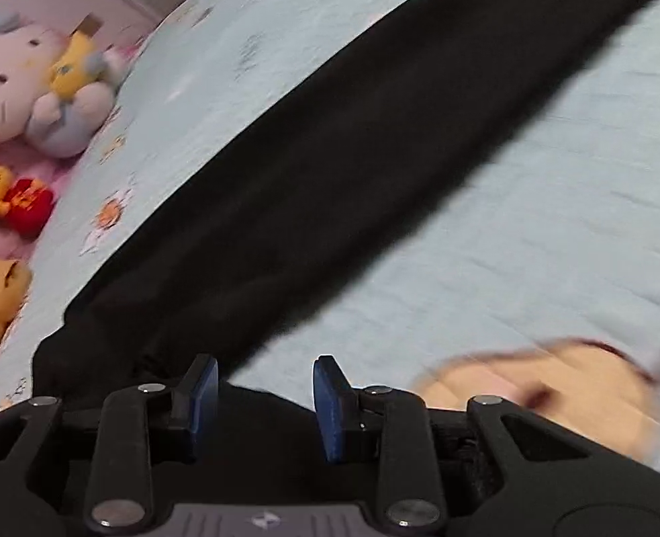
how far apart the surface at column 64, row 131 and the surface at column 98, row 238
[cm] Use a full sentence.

Going straight from the surface at column 64, row 131 to the surface at column 98, row 238 covers 79.3 cm.

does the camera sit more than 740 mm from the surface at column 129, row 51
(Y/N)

Y.

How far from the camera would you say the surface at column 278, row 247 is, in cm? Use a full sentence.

The surface at column 278, row 247 sits 29.1 cm from the camera.

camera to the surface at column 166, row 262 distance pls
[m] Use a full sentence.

Measured from the camera, the surface at column 166, row 262 is 0.394 m away.

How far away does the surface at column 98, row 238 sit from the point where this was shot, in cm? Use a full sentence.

The camera sees the surface at column 98, row 238 at a depth of 67.0 cm.

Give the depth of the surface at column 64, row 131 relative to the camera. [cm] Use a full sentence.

The depth of the surface at column 64, row 131 is 124.7 cm.

